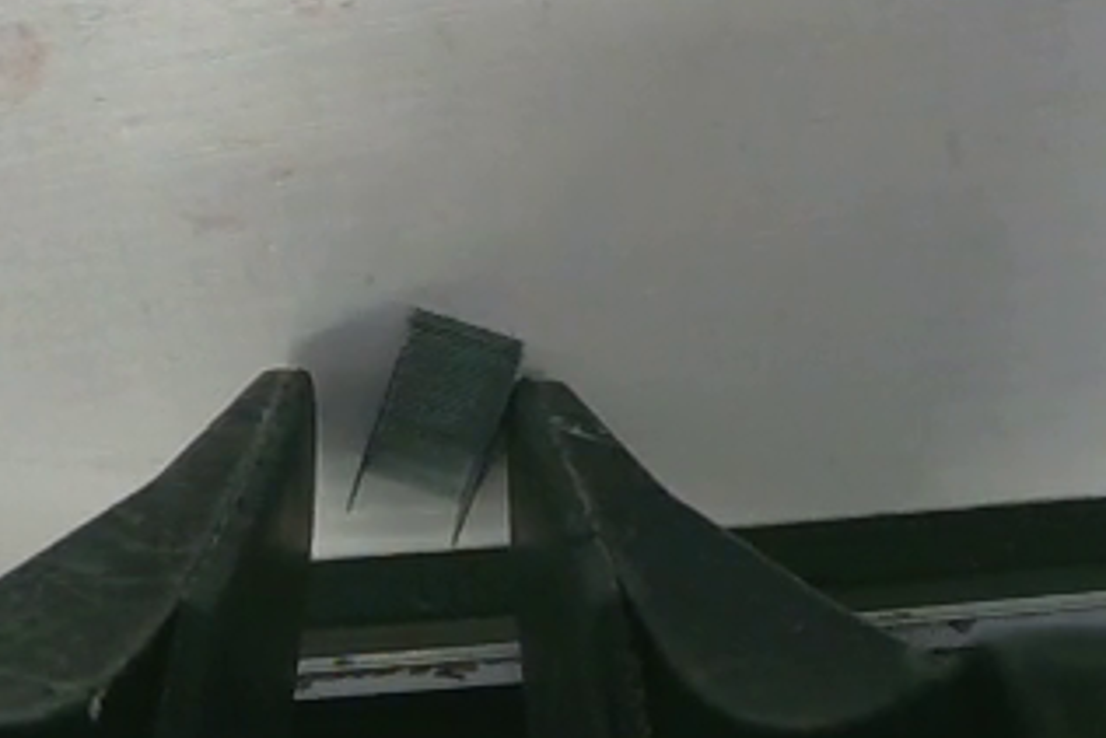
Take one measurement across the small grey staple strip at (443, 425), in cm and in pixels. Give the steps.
True size ≈ 1.3 cm
Endpoints: (383, 406), (493, 442)
Size in pixels = √((493 − 383)² + (442 − 406)²) = 116 px
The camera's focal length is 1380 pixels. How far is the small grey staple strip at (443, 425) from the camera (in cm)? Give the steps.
Depth = focal length × true size / size in pixels = 1380 × 1.3 / 116 = 15.5 cm
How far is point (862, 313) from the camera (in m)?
0.139
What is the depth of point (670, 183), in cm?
13.5
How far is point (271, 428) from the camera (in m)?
0.121
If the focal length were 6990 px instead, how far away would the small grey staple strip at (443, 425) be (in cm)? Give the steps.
Depth = focal length × true size / size in pixels = 6990 × 1.3 / 116 = 78.3 cm
